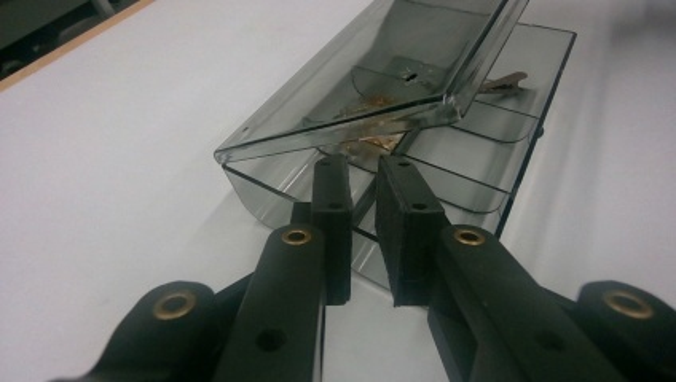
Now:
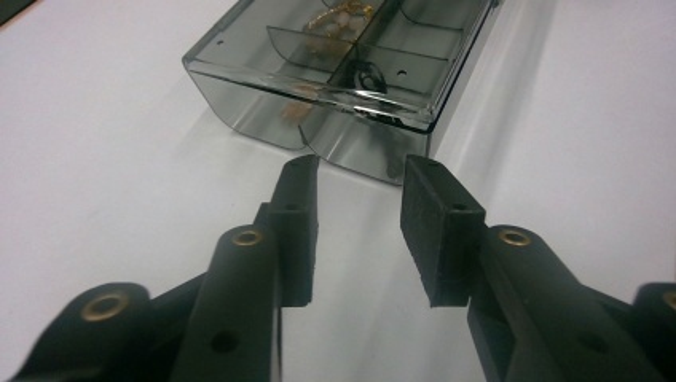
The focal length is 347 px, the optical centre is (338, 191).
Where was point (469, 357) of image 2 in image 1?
out of view
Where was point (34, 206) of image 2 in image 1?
[36, 286]
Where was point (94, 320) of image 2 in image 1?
on the gripper
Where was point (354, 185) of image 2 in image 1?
[386, 301]
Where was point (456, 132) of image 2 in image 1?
hidden
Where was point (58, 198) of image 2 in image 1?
[63, 279]
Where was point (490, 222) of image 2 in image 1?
hidden
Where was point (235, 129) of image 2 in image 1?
[260, 221]
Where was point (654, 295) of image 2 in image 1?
on the gripper
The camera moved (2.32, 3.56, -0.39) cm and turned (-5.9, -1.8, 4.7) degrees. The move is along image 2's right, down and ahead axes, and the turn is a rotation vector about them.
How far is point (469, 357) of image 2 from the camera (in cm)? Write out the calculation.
Match in image 1: out of view, so can't triangulate
Depth by eye ≈ 12.5 cm
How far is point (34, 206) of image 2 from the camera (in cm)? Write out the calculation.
Match in image 1: (36, 286)
Lens distortion: small
Corrected for the turn = (36, 286) rotated by (5.9, 1.8, -4.7) degrees = (69, 269)
Disparity in y = 269 − 206 = 63 px
Pixels from centre = 269 − 191 = 78 px
Depth = (focal length × move down − pixels from centre × move ahead) ÷ disparity = (347 × 3.56 − 78 × (-0.39)) ÷ 63 = (1235.32 − (-30.42)) ÷ 63 = 1265.74 ÷ 63 = 20.1 cm
